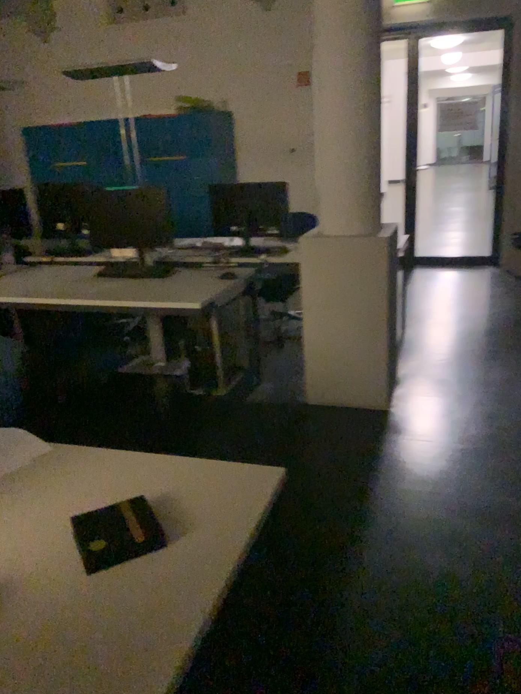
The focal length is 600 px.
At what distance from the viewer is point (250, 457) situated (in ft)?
9.56

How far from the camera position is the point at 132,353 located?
438 cm

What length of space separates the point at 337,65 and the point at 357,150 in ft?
1.36

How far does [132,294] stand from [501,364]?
2322mm

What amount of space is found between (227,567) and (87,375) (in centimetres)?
317

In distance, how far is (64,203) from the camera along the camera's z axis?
14.9 feet

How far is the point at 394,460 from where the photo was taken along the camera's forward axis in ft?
9.20

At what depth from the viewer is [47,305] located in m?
3.21

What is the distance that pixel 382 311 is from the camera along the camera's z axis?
123 inches

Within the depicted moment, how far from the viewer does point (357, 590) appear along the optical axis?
6.65ft

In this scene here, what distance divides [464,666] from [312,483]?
3.43 ft

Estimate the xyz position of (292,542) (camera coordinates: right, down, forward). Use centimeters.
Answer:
(9, 58, 179)

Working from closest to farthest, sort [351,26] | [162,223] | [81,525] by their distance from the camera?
[81,525] → [351,26] → [162,223]

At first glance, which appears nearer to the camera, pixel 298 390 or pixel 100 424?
pixel 100 424

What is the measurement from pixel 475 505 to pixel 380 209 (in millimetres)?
1601

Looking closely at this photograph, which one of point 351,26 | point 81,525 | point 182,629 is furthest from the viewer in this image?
point 351,26

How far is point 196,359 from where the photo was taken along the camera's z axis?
336cm

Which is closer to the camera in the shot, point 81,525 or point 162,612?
point 162,612

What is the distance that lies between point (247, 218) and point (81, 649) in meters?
3.30

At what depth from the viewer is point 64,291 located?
3.33 meters

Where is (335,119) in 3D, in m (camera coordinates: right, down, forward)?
(0.37, -1.12, 2.95)

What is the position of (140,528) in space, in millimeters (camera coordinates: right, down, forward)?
(-232, 350, 1173)

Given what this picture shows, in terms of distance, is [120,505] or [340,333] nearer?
[120,505]
